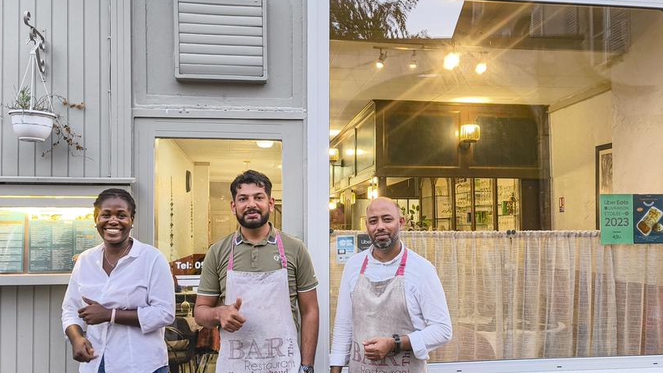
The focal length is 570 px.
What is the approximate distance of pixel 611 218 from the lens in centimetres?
415

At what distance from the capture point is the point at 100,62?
139 inches

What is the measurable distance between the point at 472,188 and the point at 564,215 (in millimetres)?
928

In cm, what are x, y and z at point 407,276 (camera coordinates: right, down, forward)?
(40, 47, 292)

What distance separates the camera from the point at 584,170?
15.6 feet

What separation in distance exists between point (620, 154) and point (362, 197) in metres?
2.16

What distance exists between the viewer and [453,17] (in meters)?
4.27

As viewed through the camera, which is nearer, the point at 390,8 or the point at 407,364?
the point at 407,364

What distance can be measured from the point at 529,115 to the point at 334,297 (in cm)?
300

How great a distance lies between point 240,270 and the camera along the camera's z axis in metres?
2.90

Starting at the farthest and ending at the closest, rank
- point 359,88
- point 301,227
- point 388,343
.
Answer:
point 359,88
point 301,227
point 388,343

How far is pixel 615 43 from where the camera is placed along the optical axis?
450cm

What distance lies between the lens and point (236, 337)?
2840mm

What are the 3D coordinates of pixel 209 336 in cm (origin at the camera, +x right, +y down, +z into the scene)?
(-78, 96, 359)

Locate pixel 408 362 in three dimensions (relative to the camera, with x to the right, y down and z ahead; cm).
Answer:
(40, 90, 286)

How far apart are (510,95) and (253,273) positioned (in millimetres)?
3558

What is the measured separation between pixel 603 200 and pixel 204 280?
304 cm

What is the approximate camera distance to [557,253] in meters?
4.08

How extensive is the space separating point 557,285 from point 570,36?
2029 mm

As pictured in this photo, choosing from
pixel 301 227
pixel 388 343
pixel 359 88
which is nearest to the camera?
pixel 388 343

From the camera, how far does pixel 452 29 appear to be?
14.5 ft

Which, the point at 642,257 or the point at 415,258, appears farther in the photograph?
the point at 642,257

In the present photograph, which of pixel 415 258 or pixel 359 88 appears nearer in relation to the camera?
pixel 415 258
